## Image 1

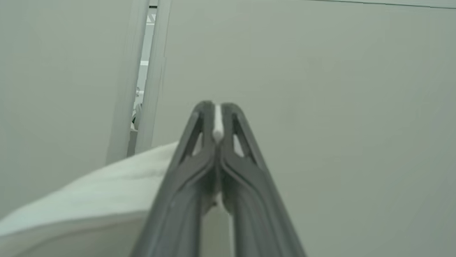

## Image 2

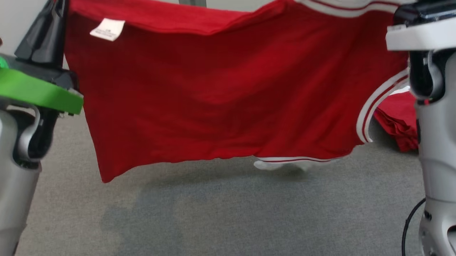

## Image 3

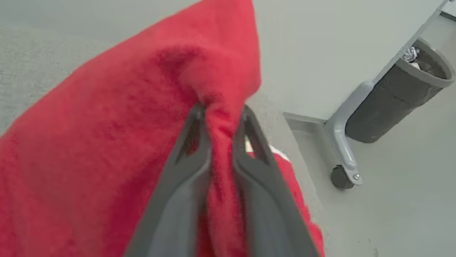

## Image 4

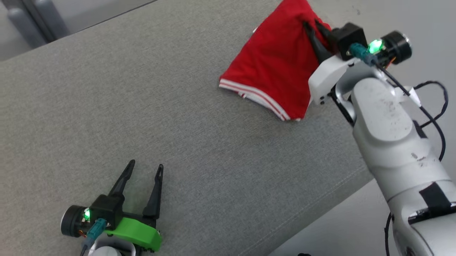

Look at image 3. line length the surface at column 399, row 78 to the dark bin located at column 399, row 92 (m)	0.054
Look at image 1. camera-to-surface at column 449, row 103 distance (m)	0.643
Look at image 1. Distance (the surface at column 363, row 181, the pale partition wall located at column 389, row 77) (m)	0.199
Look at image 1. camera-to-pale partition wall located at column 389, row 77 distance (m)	0.646
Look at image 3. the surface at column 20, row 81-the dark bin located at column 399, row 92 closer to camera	surface at column 20, row 81
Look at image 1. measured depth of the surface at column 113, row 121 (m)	0.616
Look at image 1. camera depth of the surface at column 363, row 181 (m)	0.617
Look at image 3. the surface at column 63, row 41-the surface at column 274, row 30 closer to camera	surface at column 63, row 41
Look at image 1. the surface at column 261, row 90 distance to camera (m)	0.632
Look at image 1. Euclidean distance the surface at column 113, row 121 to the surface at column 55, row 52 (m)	0.184
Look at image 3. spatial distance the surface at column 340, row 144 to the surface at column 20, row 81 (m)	0.858
